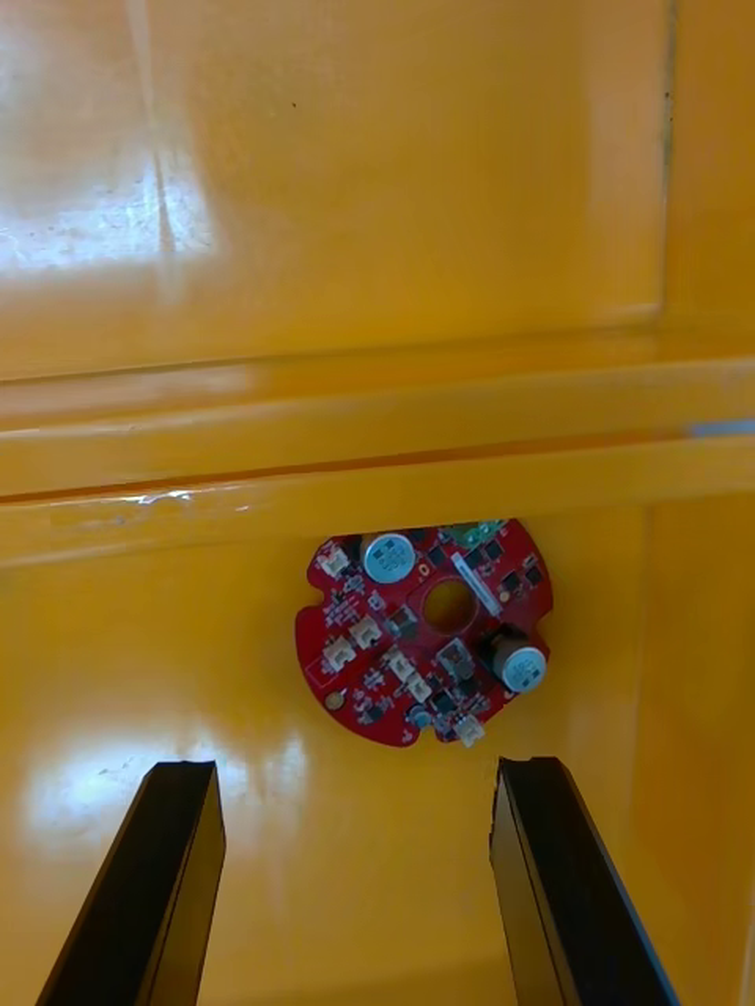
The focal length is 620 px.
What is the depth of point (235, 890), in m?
0.242
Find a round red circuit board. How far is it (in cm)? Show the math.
Location: (423, 635)
Edges: (298, 650), (537, 628)
Size in the image = sqrt((537 - 298)^2 + (650 - 628)^2) = 240 px
Actual size: about 8.6 cm
Distance = focal length * actual size / size in the image = 620 * 8.6 / 240 = 22.2 cm
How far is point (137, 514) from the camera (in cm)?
13.4
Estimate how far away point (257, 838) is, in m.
0.236
